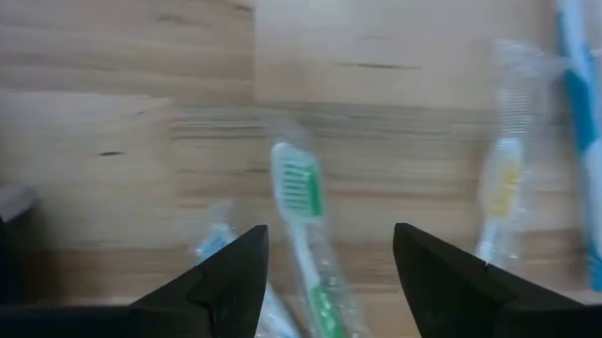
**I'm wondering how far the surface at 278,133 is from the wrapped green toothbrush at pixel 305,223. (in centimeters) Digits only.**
4.0

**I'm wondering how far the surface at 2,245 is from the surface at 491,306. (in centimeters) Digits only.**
15.4

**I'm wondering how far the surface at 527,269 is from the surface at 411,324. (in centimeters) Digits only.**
6.3

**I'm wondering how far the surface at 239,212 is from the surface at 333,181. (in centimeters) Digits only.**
4.1

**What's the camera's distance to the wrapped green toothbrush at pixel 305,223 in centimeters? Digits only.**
13.4

